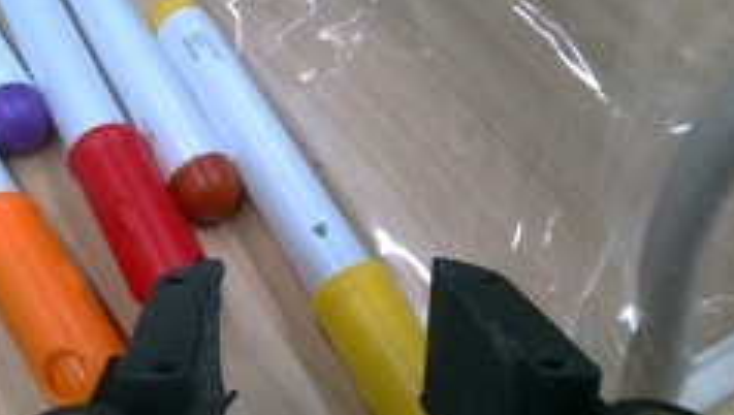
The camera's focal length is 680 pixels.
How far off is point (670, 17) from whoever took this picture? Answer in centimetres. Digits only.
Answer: 23.0
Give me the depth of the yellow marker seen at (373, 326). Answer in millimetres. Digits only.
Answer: 124
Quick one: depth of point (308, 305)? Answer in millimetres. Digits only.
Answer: 141
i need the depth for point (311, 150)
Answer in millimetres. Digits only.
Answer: 166
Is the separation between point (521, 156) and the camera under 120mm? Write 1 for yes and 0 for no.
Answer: 0
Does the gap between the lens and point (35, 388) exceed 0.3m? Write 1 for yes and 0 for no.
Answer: 0
